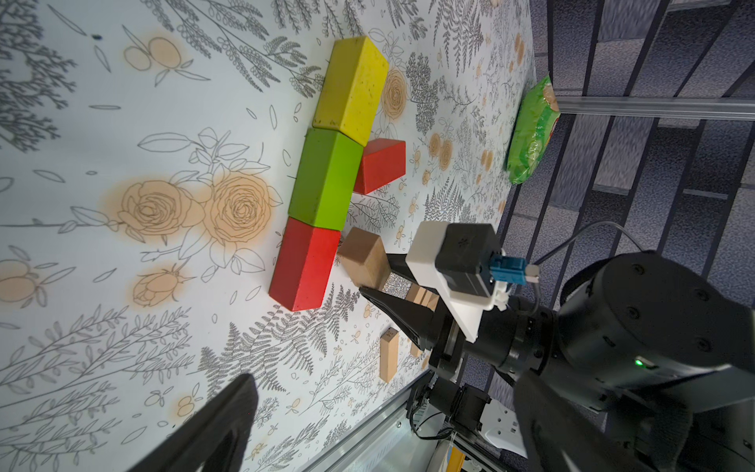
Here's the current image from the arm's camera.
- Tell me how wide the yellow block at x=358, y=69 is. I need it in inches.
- Probably around 1.6 in.
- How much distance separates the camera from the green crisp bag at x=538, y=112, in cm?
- Maybe 57.7 cm.
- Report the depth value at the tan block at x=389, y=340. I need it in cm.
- Looks like 35.6 cm.
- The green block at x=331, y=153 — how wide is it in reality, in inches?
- Approximately 1.6 in.
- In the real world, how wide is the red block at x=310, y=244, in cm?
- I'd say 3.8 cm.
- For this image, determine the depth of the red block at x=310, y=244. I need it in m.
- About 0.180 m.
